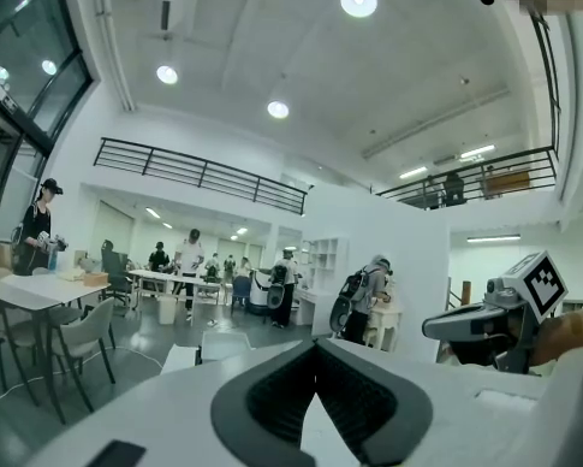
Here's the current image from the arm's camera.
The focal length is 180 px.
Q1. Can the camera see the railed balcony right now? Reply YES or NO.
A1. YES.

